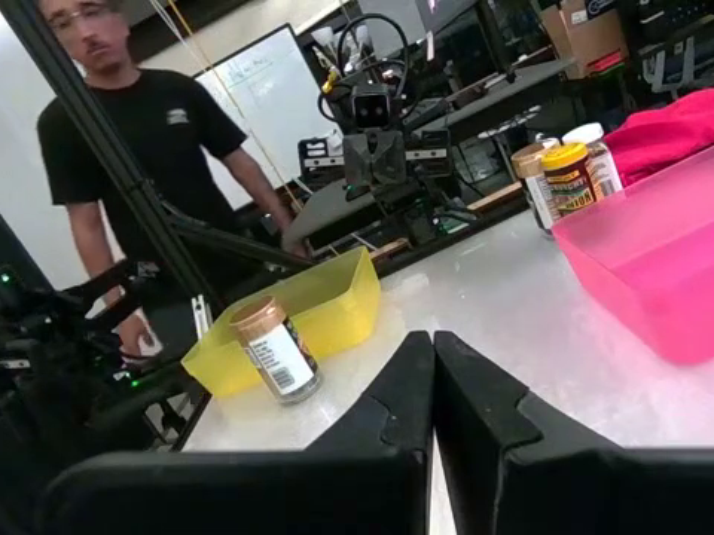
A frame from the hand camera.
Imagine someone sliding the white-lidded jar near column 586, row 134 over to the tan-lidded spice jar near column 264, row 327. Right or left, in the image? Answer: left
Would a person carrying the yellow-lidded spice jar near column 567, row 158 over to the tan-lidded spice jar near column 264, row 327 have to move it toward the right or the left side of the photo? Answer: left
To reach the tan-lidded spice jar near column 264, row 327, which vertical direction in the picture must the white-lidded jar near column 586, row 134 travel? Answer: down
